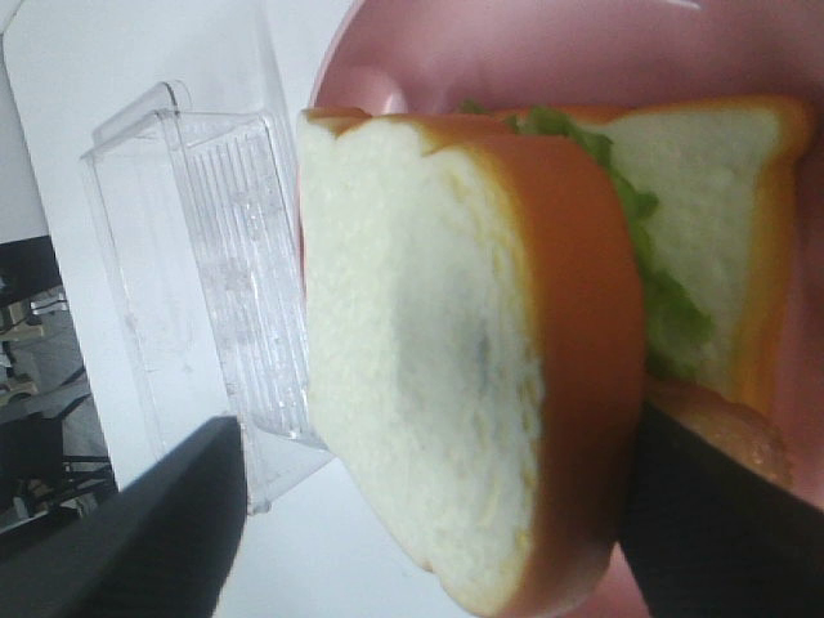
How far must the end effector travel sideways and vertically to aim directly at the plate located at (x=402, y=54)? 1 mm to the left and 67 mm up
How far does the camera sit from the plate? 202 mm
